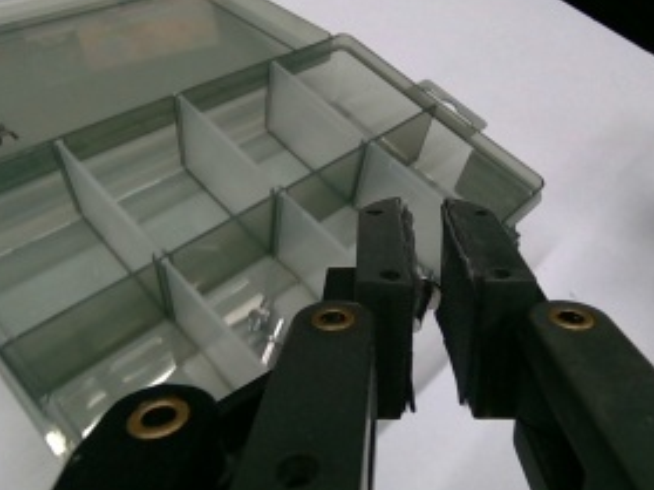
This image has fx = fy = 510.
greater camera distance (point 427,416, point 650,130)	point 650,130
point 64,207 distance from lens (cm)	22.3
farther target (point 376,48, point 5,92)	point 376,48
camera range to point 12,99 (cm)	25.4
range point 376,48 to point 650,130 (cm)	19.8
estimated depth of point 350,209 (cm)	24.3
